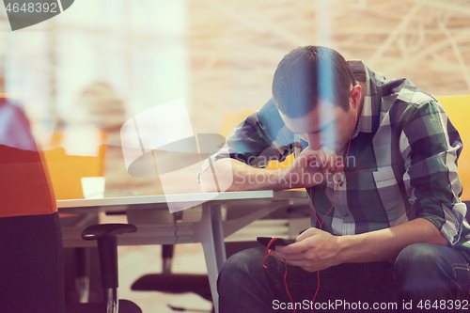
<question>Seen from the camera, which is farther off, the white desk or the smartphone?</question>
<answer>white desk</answer>
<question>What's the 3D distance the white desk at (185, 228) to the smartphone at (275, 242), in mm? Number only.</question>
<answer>490</answer>
